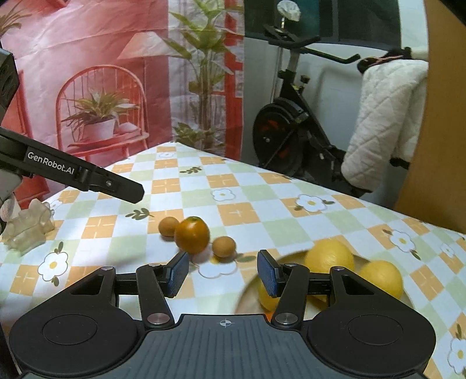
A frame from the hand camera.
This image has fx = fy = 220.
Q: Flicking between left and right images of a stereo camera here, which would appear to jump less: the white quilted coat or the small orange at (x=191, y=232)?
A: the white quilted coat
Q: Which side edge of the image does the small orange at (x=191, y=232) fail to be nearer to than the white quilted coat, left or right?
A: right
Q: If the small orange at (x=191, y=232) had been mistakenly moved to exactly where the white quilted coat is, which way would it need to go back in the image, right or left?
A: left
